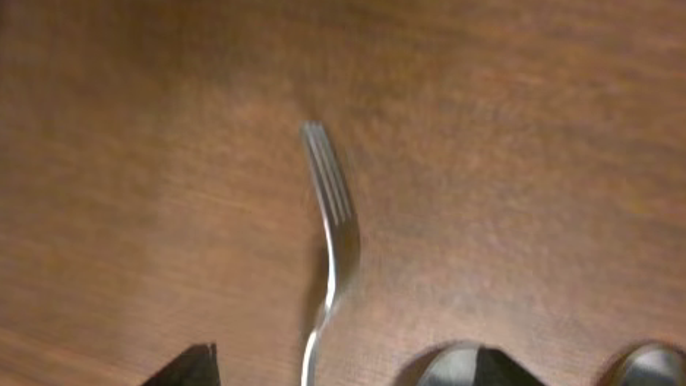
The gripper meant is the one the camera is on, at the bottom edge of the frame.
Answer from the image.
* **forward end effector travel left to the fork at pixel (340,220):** 8 cm
